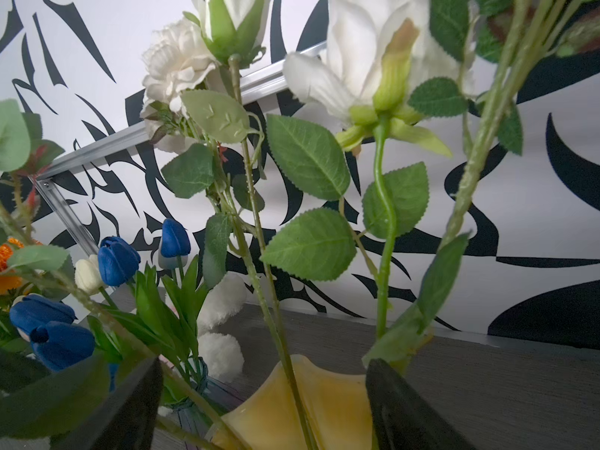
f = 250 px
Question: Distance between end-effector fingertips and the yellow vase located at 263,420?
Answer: 0.113m from the fingertips.

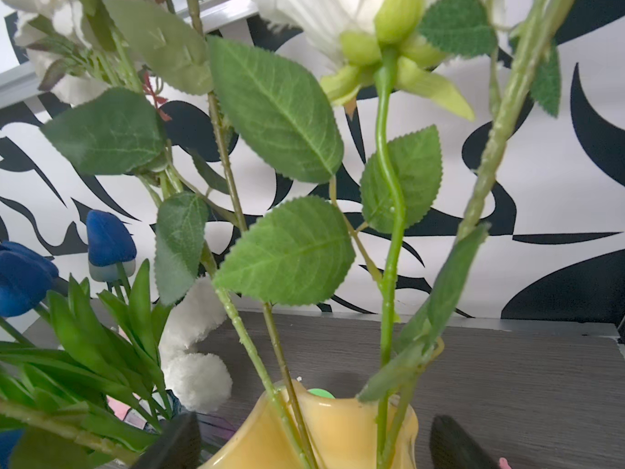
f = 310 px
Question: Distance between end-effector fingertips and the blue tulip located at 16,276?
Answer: 0.232m from the fingertips.

